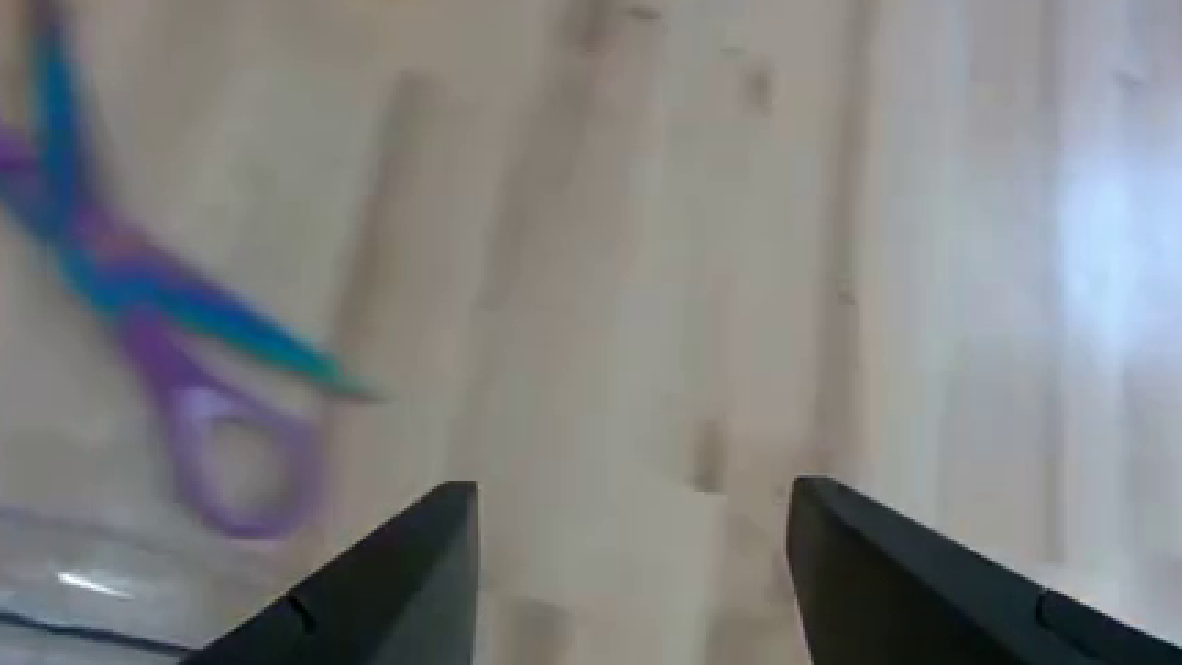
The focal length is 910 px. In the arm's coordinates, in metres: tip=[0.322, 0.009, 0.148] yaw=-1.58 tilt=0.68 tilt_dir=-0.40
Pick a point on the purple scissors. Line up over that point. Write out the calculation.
Purple scissors: at (149, 295)
Going straight down, the gripper lands at: (446, 584)
Offset right in the image ≈ -0.086 m
Offset up in the image ≈ 0.075 m
Image right, in the arm's axes = (cos(yaw), sin(yaw)) = (cos(-1.58), sin(-1.58)) = (-0.009, -1.000)
Image up, in the arm's axes = (-sin(yaw), cos(yaw)) = (1.000, -0.009)
Move = offset right × image right + offset up × image up = -0.086 × (-0.009, -1.000) + 0.075 × (1.000, -0.009) = (0.076, 0.085) m
Target = tip + move = (0.322, 0.009) + (0.076, 0.085) = (0.398, 0.094) m
Distance to move = √(0.076² + 0.085²) = 0.114 m
Lined up already (within 0.02 m)? 0.114 ≥ 0.02, so no
